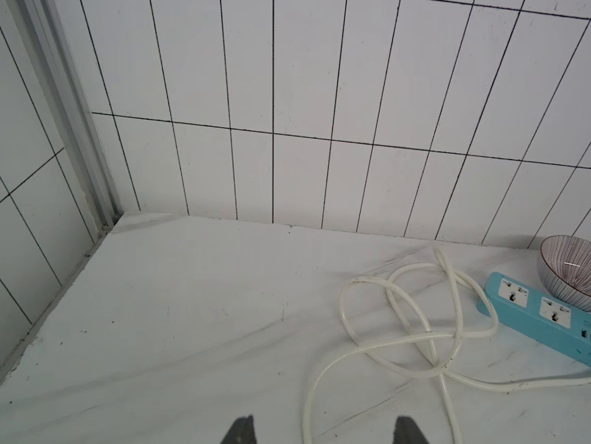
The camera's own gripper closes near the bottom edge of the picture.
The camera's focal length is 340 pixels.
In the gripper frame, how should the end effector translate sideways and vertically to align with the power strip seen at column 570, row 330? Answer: 29.1 cm to the right, 17.9 cm down
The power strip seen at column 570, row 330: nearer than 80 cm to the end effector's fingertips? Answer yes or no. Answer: yes
